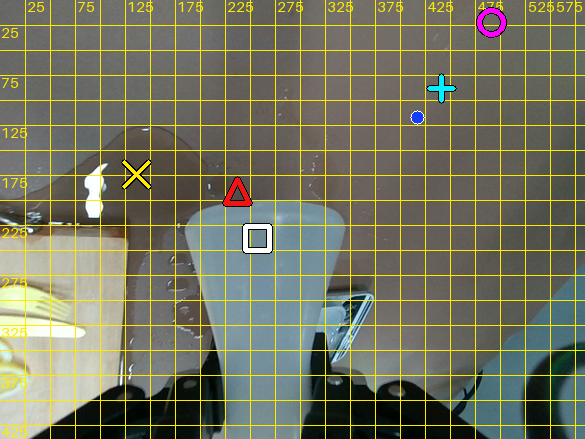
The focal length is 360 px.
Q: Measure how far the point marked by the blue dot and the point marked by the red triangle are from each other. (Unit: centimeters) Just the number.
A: 18.8
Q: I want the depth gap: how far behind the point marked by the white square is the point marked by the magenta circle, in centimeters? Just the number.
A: 17.8
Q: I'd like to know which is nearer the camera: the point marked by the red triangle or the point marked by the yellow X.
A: point marked by the yellow X
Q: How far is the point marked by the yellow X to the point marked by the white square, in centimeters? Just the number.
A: 18.8
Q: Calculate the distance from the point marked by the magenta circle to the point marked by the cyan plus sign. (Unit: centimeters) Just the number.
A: 6.5
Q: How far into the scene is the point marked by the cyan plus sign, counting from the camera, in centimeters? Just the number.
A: 33.3
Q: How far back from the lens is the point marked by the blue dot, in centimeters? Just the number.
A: 34.3
